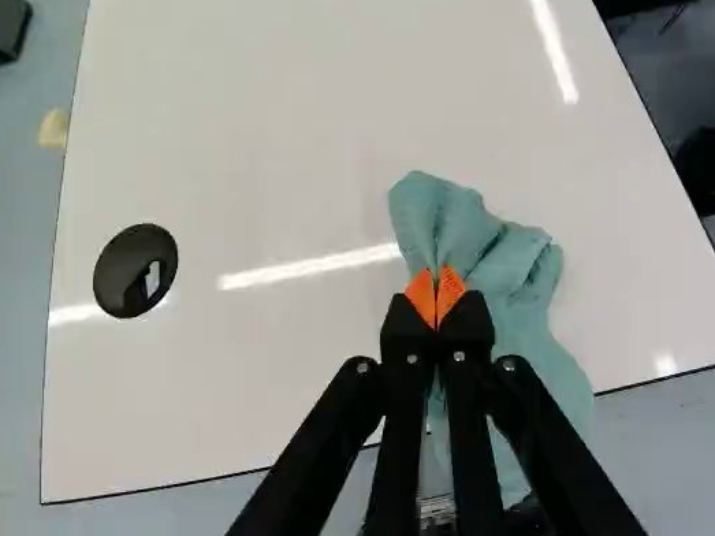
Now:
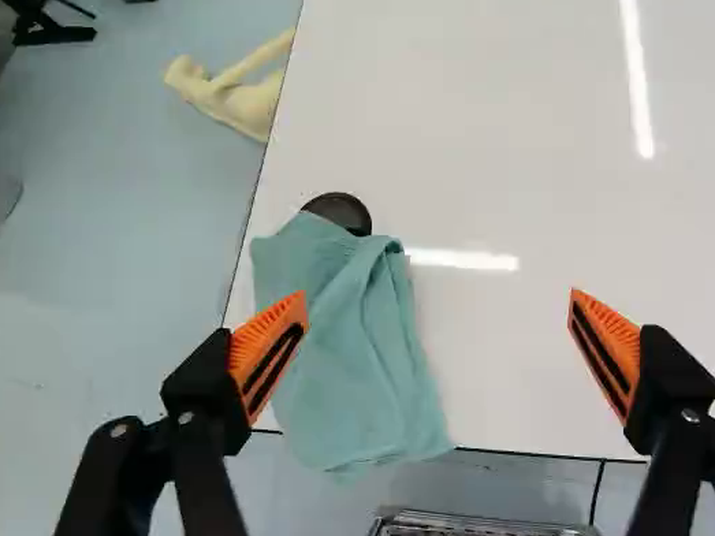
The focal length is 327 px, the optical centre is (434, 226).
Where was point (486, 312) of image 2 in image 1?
[296, 313]
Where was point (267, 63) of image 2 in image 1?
hidden
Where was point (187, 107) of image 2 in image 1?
hidden
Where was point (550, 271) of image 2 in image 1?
[359, 251]
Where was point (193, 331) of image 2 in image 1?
hidden
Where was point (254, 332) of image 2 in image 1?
moved
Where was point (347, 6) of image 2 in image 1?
[124, 19]
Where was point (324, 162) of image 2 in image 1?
[111, 195]
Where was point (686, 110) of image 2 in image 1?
[481, 47]
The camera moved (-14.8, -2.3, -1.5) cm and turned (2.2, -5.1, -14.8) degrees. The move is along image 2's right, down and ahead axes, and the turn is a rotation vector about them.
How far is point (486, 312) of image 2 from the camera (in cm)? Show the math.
Same point in image 1: (296, 313)
Lens distortion: small
With the camera's turn undone = (296, 313) rotated by (-2.2, 5.1, 14.8) degrees = (309, 289)
Disparity in x = 309 - 486 = -177 px
Pixels from centre = 309 - 434 = -125 px
Depth = (focal length * move right - pixels from centre * move ahead) / disparity = (327 * (-14.8) - (-125) * (-1.5)) / (-177) = (-4839.6 - 187.5) / (-177) = -5027.1 / (-177) = 28.4 cm
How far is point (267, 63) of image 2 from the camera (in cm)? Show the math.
Same point in image 1: hidden, so can't triangulate
Depth by eye ~ 113.3 cm
